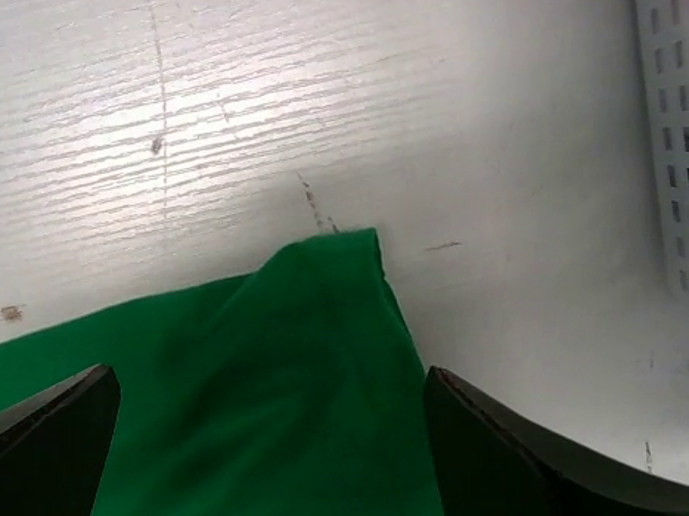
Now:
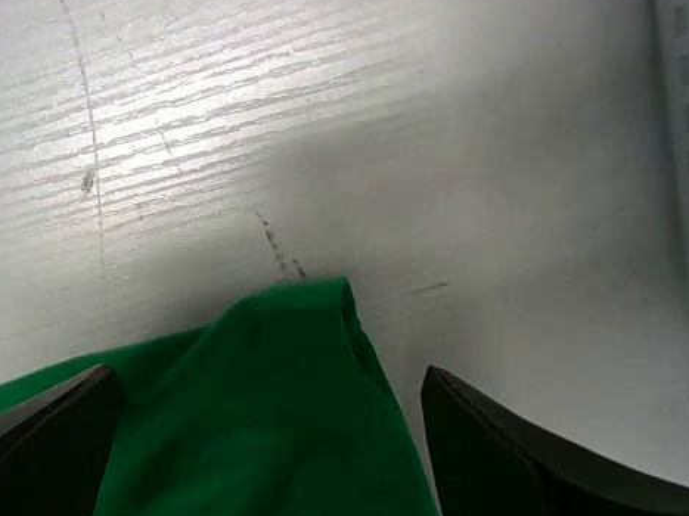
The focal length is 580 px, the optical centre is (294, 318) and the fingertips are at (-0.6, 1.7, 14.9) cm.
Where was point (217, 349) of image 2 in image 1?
[261, 292]
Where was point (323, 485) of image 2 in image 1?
[349, 419]
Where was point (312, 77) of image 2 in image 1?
[350, 62]
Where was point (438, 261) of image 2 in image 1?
[453, 224]
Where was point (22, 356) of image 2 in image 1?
[90, 295]
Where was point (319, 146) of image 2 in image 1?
[354, 121]
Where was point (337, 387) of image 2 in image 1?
[363, 330]
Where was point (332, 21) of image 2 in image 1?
[369, 16]
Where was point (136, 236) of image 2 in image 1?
[195, 193]
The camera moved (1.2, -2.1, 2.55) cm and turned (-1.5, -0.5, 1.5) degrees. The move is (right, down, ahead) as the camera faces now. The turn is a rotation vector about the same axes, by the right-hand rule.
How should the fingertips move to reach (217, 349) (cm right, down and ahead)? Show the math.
In image 1: (261, 292)
Lens distortion: small
Corrected for the turn = (261, 292) rotated by (1.5, 0.5, -1.5) degrees = (265, 278)
Shift in y = 278 - 349 = -71 px
Pixels from centre = 278 - 318 = -40 px
Depth = (focal length · move down - pixels from centre · move ahead) / shift = (580 · (-2.1) - (-40) · 2.55) / (-71) = (-1218 - (-102)) / (-71) = -1116 / (-71) = 15.7 cm
Right of the camera = (x - centre x) · depth / focal length = (217 - 294) · 15.7 / 580 = -2.1 cm
Down from the camera = (y - centre y) · depth / focal length = (349 - 318) · 15.7 / 580 = 0.8 cm
Offset = (right, down, depth) - fingertips = (-2.1, 0.8, 15.7) - (-0.6, 1.7, 14.9) = (-1.5, -0.9, 0.8) cm
Between the fingers? maybe
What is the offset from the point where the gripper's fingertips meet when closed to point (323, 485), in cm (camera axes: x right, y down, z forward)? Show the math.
In image 1: (349, 419)
Lens distortion: small
Corrected for the turn = (349, 419) rotated by (1.5, 0.5, -1.5) degrees = (356, 402)
Shift in y = 402 - 485 = -83 px
Pixels from centre = 402 - 318 = 84 px
Depth = (focal length · move down - pixels from centre · move ahead) / shift = (580 · (-2.1) - 84 · 2.55) / (-83) = (-1218 - 214.2) / (-83) = -1432.2 / (-83) = 17.3 cm
Right of the camera = (x - centre x) · depth / focal length = (323 - 294) · 17.3 / 580 = 0.9 cm
Down from the camera = (y - centre y) · depth / focal length = (485 - 318) · 17.3 / 580 = 5.0 cm
Offset = (right, down, depth) - fingertips = (0.9, 5.0, 17.3) - (-0.6, 1.7, 14.9) = (1.5, 3.3, 2.4) cm
Between the fingers? no
